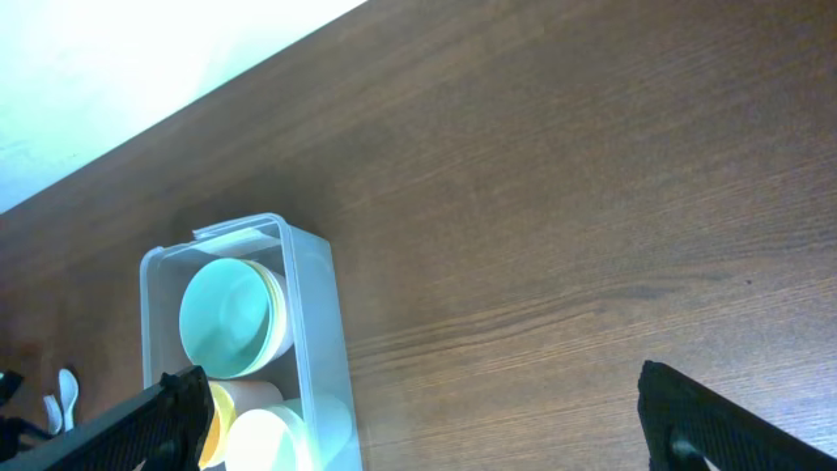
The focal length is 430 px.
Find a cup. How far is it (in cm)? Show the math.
Location: (237, 334)
Opposite edges: (225, 258), (241, 375)
Size in pixels = sqrt((241 - 225)**2 + (375 - 258)**2) = 118 px
True size ~ 11.9 cm
Distance = focal length * true size / size in pixels = 430 * 11.9 / 118 = 43.4 cm
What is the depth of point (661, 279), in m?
0.357
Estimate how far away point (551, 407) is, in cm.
37.2
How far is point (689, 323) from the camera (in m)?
0.345
